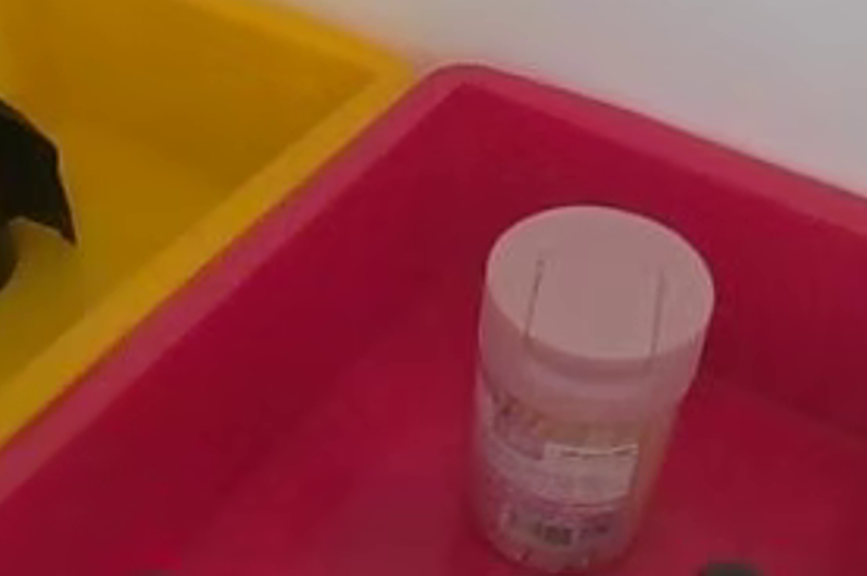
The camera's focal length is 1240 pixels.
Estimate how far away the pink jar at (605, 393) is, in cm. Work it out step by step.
Actual span ≈ 4.4 cm
Edge pixels: (478, 376), (679, 403)
Apparent span = √((679 - 478)² + (403 - 376)²) = 203 px
Depth = focal length × actual span / apparent span = 1240 × 4.4 / 203 = 26.9 cm
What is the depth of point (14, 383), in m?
0.255
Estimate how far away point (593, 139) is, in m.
0.329
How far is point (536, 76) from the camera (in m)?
0.354
